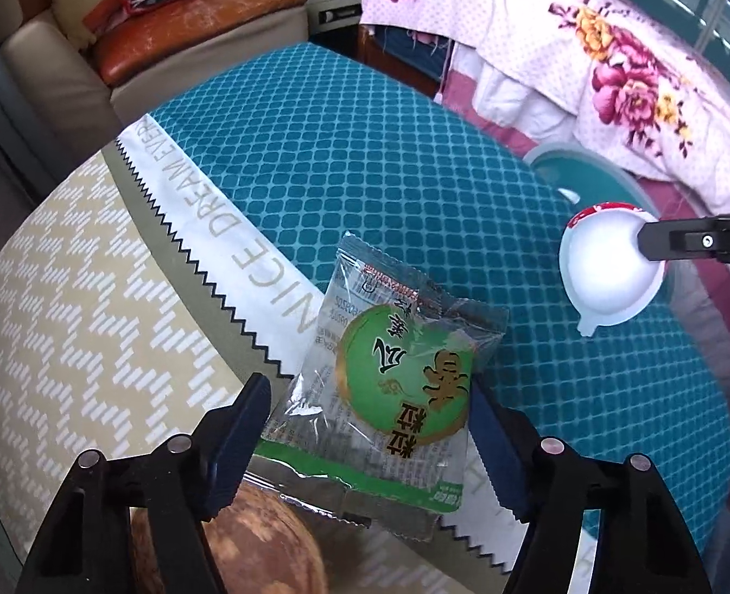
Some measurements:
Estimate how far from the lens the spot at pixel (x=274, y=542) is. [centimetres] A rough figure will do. Around 12 centimetres.
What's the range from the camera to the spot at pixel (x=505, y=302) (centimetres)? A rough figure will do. The camera is 18 centimetres from the spot at pixel (x=505, y=302).
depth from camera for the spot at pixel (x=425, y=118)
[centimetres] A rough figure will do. It's about 24 centimetres away.
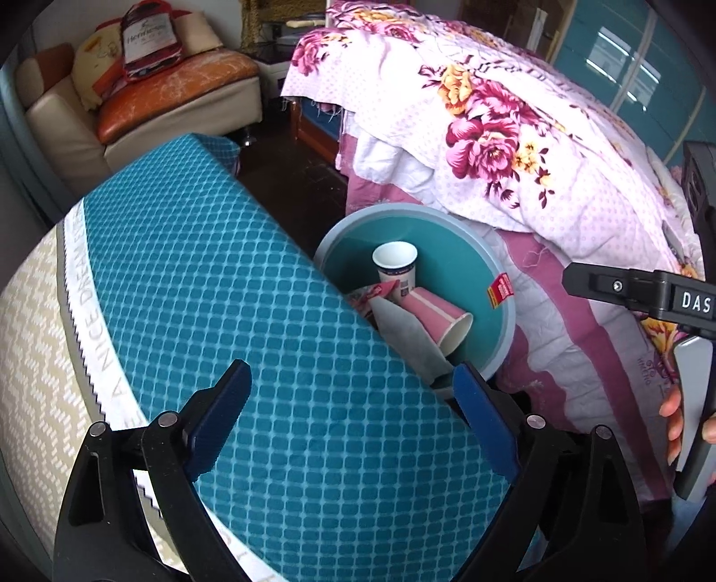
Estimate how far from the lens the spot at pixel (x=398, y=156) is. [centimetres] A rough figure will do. Around 45 centimetres.
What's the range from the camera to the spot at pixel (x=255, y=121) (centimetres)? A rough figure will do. The camera is 93 centimetres from the spot at pixel (x=255, y=121).
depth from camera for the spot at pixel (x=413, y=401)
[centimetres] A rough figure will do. It's about 18 centimetres away.
